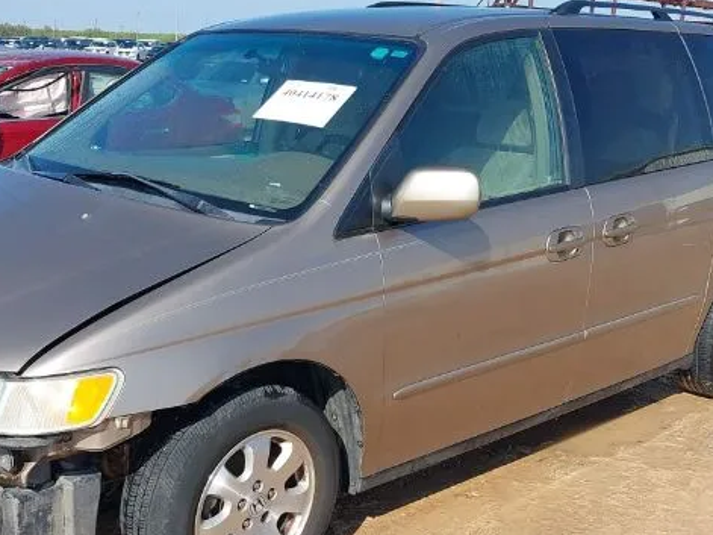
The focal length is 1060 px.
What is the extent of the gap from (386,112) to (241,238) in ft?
2.45

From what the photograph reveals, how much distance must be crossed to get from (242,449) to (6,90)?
22.1ft

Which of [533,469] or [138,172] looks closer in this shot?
[138,172]

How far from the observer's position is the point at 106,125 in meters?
4.29

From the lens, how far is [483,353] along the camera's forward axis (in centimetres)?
393

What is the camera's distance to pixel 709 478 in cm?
476

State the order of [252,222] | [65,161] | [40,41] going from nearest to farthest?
1. [252,222]
2. [65,161]
3. [40,41]

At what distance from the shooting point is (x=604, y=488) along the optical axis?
4.55 m

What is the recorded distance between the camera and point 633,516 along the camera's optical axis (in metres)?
4.32

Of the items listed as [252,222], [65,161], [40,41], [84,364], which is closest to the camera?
[84,364]

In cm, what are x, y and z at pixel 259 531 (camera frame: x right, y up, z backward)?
(-31, -84, -333)

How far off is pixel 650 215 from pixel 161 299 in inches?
95.5

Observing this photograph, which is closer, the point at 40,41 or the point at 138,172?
the point at 138,172

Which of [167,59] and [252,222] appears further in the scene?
[167,59]

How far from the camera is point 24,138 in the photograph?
28.6 feet

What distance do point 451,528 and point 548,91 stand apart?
1764 mm

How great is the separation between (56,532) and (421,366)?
1393mm

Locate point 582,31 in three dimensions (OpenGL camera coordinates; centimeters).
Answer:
(95, 100, -459)

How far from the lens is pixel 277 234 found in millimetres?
3314

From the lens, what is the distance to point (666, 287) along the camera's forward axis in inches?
190

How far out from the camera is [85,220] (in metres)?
3.45

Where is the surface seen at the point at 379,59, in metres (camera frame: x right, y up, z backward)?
(0.08, 0.76, -3.92)

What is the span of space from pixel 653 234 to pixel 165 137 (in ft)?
6.93
